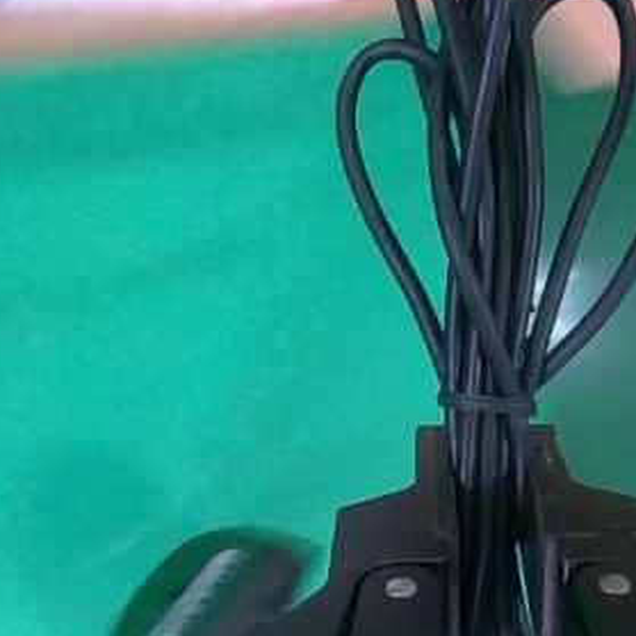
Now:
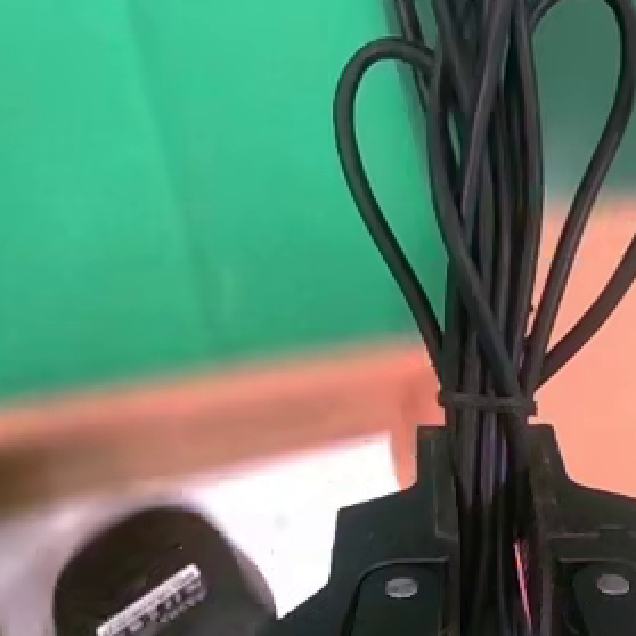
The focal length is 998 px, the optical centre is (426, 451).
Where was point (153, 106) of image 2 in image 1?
out of view
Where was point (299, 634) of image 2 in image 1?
on the gripper
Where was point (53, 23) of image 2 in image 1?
out of view
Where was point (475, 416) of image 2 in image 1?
moved
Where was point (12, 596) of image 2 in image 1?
out of view
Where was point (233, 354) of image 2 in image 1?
out of view
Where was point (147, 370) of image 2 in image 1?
out of view
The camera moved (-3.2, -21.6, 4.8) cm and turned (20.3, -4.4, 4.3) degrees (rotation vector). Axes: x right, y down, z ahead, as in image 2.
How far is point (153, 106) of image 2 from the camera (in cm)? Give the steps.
Same point in image 1: out of view, so can't triangulate
Depth by eye: about 38.5 cm
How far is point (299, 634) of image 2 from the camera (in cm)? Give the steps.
Same point in image 1: it moves with the camera, so can't triangulate
Depth by eye: about 10.8 cm
